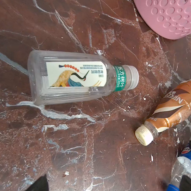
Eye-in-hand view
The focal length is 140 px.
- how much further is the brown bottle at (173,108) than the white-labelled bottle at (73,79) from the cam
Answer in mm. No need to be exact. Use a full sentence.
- From the camera, the brown bottle at (173,108) is more distant than the white-labelled bottle at (73,79) by 70 millimeters.
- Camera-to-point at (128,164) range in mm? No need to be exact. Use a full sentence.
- The distance from the camera to the point at (128,164) is 254 millimeters.
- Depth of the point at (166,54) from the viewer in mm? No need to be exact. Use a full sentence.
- Relative to the camera, the point at (166,54) sits at a depth of 323 millimeters.
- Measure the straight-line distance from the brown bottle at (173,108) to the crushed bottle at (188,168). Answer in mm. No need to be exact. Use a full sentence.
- The estimated distance from the crushed bottle at (188,168) to the brown bottle at (173,108) is 126 millimeters.
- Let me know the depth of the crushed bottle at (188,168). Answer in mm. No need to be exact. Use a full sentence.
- As far as I can tell, the crushed bottle at (188,168) is 264 millimeters from the camera.
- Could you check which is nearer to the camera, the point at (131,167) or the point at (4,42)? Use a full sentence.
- Of the point at (4,42) and the point at (131,167), the one nearer the lens is the point at (4,42).
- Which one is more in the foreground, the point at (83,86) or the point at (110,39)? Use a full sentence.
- Depth-wise, of the point at (83,86) and the point at (110,39), the nearer is the point at (83,86).
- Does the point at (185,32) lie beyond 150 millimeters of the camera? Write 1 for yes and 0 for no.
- 1
